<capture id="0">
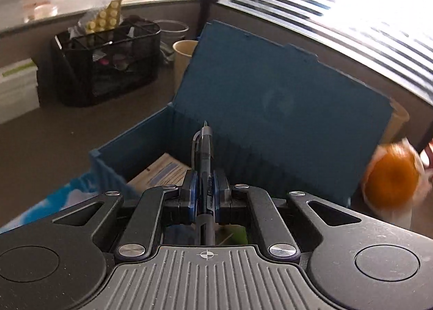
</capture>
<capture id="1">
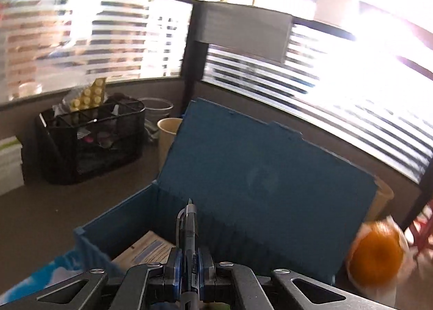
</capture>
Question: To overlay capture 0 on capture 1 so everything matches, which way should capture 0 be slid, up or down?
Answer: Down.

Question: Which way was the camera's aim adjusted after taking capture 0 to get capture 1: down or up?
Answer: Up.

